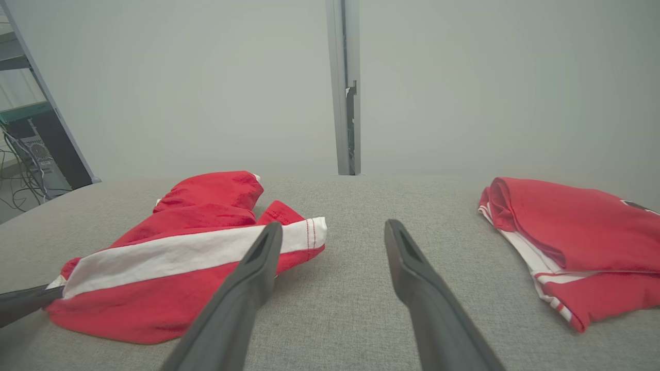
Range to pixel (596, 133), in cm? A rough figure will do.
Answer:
around 59 cm
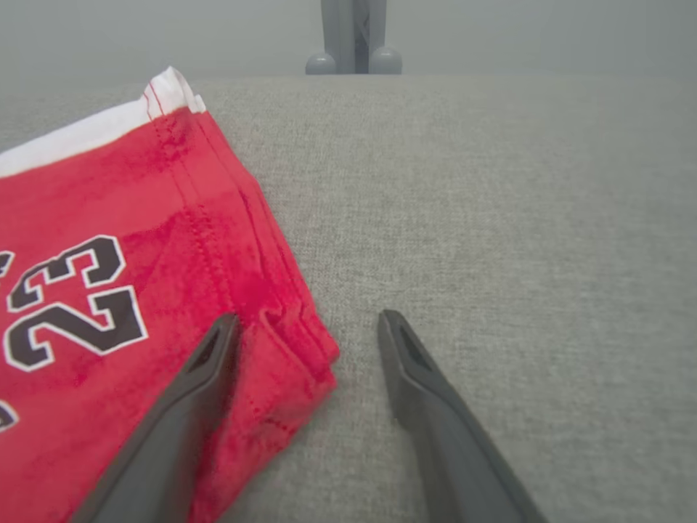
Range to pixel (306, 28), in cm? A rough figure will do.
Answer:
around 44 cm
